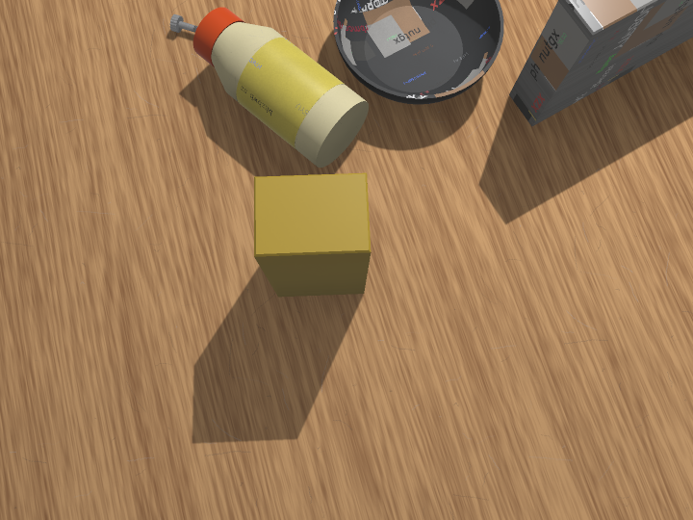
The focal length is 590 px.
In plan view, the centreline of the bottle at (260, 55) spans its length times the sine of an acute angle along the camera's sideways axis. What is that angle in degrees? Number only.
50
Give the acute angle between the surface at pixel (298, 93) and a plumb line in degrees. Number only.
77
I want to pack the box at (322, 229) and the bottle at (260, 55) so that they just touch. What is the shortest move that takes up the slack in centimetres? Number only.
3.3
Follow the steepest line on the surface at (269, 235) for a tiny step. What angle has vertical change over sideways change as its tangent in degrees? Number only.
0
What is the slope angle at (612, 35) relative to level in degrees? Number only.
90
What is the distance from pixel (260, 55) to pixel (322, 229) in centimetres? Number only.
12.1
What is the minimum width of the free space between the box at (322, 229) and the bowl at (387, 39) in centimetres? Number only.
7.1
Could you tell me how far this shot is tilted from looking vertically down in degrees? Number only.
14
